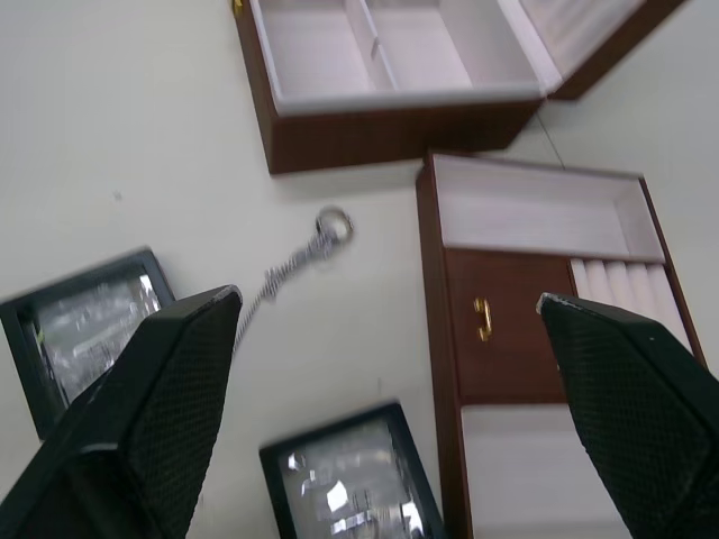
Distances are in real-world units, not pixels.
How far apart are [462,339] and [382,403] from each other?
5.0 centimetres

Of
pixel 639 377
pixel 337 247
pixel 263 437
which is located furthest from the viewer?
pixel 337 247

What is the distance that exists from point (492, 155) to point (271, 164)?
5.95 inches

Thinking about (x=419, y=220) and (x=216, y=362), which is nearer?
(x=216, y=362)

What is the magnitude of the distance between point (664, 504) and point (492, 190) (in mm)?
238

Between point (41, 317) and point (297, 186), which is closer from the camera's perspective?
point (41, 317)

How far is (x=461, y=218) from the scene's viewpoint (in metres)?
0.27

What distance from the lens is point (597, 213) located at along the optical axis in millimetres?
292

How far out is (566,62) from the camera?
25.9 cm

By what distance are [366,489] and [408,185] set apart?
0.565 feet

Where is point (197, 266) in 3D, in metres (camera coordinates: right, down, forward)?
(-0.082, -0.001, 0.226)

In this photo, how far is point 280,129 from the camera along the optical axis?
0.23m

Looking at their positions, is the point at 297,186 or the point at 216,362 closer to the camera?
the point at 216,362

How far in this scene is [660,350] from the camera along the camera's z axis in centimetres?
6.9

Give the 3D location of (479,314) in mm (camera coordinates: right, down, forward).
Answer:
(59, 23, 213)

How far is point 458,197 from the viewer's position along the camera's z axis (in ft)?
0.90

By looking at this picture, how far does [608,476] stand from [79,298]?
22.0 cm

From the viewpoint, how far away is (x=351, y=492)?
0.20m

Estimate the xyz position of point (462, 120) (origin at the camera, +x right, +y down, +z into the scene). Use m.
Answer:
(0.063, -0.088, 0.263)

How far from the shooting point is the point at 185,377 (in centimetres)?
7.1

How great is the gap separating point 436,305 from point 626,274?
0.13 metres

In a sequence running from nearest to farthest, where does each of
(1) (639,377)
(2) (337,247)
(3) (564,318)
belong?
(1) (639,377) < (3) (564,318) < (2) (337,247)

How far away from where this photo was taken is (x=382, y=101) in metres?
0.23
